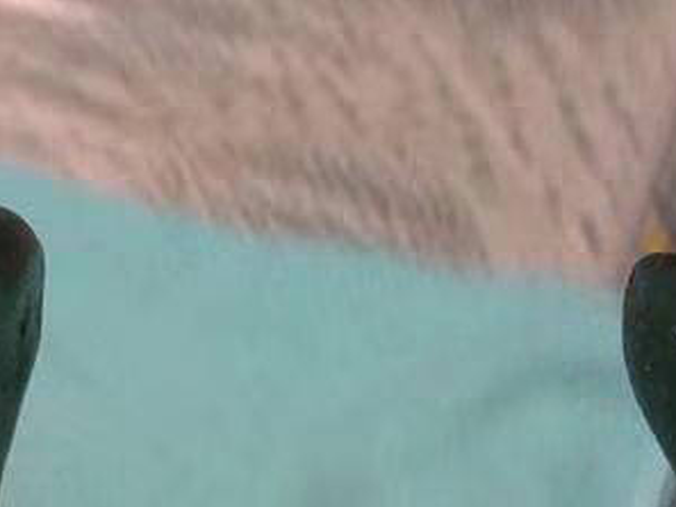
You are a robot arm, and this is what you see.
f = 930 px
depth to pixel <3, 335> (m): 0.088
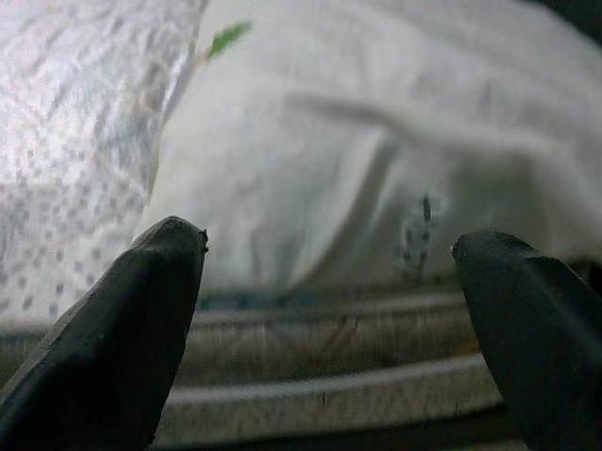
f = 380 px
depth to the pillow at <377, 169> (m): 0.228
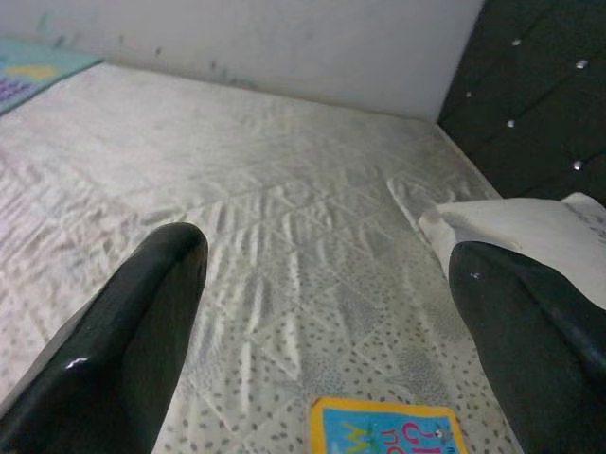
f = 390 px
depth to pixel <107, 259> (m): 0.581
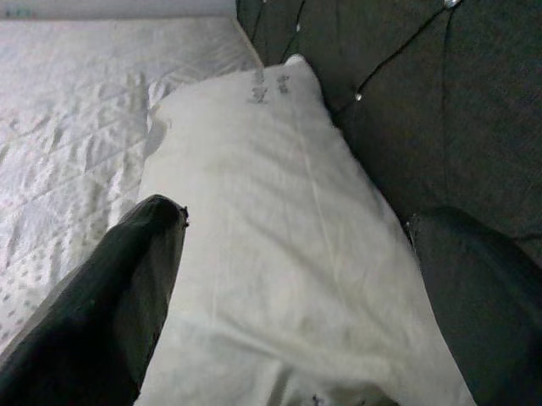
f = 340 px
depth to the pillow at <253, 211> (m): 0.354
